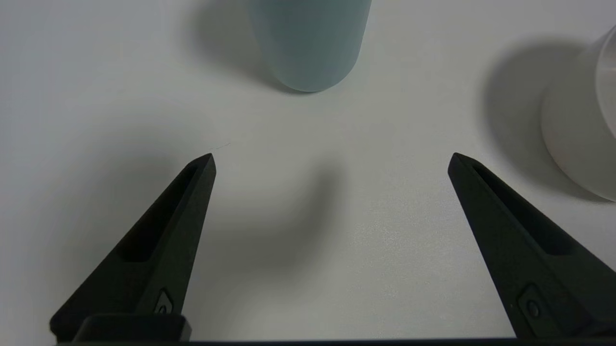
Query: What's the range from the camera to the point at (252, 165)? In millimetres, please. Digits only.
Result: 219
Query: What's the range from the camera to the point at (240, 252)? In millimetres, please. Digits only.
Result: 206
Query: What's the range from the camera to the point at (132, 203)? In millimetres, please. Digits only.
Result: 218
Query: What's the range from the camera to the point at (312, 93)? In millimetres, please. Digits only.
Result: 228
